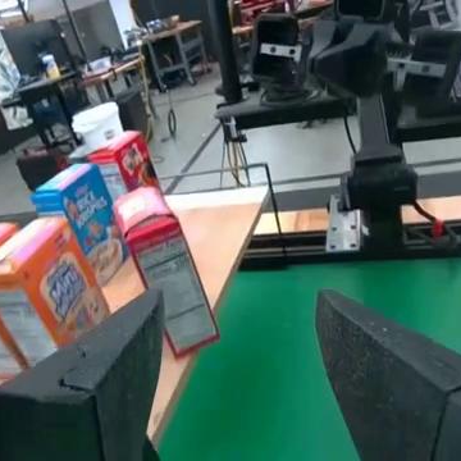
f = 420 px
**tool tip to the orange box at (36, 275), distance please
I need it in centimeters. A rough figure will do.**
24 cm.

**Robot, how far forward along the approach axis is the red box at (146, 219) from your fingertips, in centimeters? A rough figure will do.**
18 cm.

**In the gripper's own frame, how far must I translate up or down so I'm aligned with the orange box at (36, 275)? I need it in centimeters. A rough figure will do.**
Down by 8 cm.

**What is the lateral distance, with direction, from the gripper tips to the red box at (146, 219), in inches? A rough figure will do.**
Left by 2 in.

